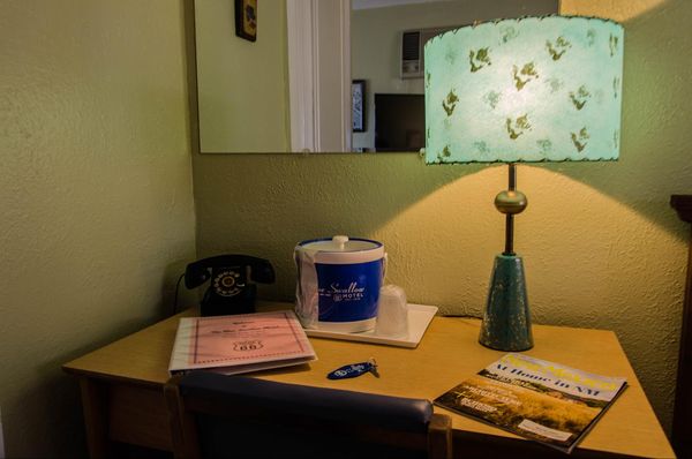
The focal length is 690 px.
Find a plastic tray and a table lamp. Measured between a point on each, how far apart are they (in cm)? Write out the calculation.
Plastic tray: pixel (414, 330), depth ≈ 142.3 cm
Table lamp: pixel (521, 120), depth ≈ 119.0 cm
Gap in the image plane ≈ 42.9 cm
Depth gap = 142.3 - 119.0 = 23.3 cm
Total distance = √(gap in the image plane² + depth gap²) = √(42.9² + 23.3²) = 48.8 cm
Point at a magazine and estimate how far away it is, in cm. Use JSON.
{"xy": [534, 398], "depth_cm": 112.9}
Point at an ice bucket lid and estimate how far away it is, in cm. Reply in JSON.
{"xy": [340, 245], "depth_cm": 154.1}
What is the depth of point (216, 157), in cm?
175.1
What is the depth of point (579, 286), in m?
1.483
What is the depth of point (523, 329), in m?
1.334
